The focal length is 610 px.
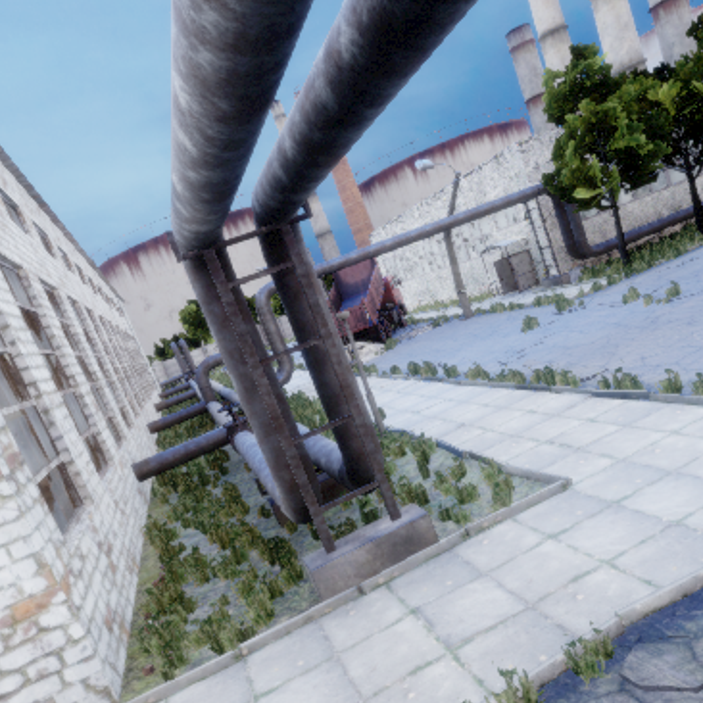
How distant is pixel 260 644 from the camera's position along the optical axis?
24.3 ft

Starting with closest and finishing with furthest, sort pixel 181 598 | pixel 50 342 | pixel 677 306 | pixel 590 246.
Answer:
pixel 181 598 < pixel 50 342 < pixel 677 306 < pixel 590 246

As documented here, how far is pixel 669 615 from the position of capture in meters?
5.31

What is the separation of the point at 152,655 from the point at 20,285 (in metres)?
10.0

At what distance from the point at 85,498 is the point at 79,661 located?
4.19 meters

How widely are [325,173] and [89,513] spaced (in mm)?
7568

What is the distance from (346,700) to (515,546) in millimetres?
2939

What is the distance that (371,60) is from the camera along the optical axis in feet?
12.3

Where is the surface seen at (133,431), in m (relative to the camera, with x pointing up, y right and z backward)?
(-3.05, -7.98, -22.64)

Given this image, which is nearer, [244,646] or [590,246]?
[244,646]

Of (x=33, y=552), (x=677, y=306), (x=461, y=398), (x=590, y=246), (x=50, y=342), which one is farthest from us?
(x=590, y=246)

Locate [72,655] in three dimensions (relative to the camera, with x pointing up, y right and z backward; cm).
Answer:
(-375, -340, -728)

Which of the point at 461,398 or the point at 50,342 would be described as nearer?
the point at 50,342

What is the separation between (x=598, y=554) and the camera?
22.0 feet

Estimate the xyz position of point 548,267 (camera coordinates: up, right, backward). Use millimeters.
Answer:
(4590, 11340, -35497)

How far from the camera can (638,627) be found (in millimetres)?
5305

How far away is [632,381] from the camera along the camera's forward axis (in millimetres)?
12421

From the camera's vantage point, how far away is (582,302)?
946 inches

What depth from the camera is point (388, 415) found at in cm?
1768

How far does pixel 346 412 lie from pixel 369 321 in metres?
28.2

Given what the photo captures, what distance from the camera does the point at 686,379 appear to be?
11333mm

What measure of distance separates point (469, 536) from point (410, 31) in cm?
663
